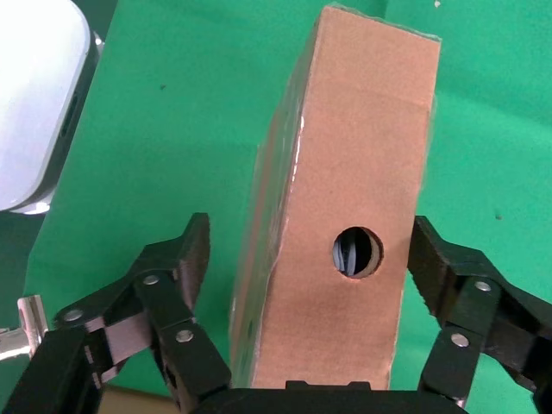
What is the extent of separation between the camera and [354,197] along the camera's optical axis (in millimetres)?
135

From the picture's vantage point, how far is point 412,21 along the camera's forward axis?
1.234ft

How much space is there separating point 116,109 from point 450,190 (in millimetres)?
330

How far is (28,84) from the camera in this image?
0.752 metres

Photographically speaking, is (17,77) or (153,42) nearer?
(153,42)

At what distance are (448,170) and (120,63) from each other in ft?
1.090

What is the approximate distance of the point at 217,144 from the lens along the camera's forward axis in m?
0.352

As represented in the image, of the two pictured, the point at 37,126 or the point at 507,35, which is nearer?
the point at 507,35

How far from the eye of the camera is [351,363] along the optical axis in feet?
0.425

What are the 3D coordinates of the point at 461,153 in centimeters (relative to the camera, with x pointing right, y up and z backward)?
(18.7, 5.4, -37.3)

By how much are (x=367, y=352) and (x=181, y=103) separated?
0.292 metres

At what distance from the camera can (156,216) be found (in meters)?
0.348

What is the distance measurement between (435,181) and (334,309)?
283mm

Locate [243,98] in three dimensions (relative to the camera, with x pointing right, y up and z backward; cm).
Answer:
(-3.0, 10.1, -35.5)

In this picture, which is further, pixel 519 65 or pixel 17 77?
pixel 17 77

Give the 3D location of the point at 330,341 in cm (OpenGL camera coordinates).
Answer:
(1.9, -4.7, -12.9)

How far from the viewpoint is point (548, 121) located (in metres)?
0.383

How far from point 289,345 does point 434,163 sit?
0.302 m

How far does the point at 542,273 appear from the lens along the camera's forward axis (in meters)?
0.372

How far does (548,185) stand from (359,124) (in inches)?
13.67

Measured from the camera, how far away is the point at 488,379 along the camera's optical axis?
1.180 feet
